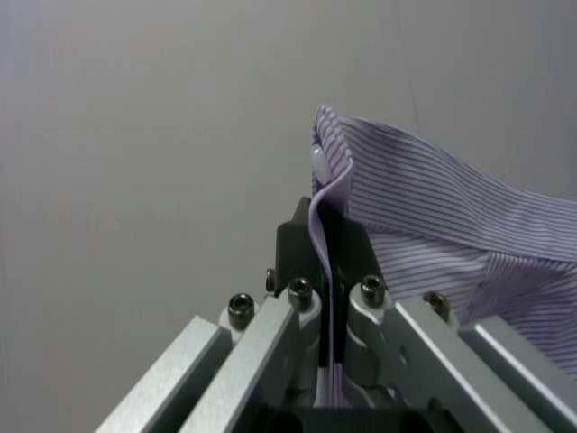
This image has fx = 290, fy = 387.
Question: Give me the range from the camera to the spot at pixel (292, 56). Reply in plain English.
Answer: 69.6 centimetres or so.

Question: How far back from the lens is the spot at pixel (470, 59)? Reply in plain English.
Answer: It's about 62.6 centimetres away.

Question: At what distance from the camera does the spot at pixel (456, 93) appear? Reply in plain English.
Answer: It's roughly 62.5 centimetres from the lens.

Question: the depth at the spot at pixel (277, 69)? Reply in plain English.
Answer: The spot at pixel (277, 69) sits about 69.3 centimetres away.

